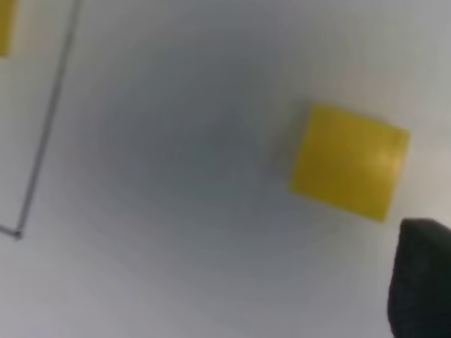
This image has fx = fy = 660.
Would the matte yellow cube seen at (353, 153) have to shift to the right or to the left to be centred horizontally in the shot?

left

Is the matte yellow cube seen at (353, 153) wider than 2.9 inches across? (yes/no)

no

